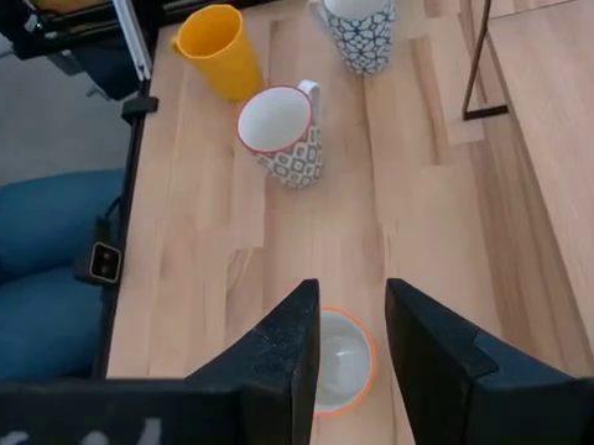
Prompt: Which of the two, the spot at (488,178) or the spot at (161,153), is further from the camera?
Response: The spot at (161,153)

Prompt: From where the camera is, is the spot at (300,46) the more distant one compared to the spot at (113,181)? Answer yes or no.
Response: No

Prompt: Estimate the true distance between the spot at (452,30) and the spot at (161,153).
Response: Approximately 17.4 in

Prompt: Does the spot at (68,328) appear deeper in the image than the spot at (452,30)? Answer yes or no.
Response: Yes

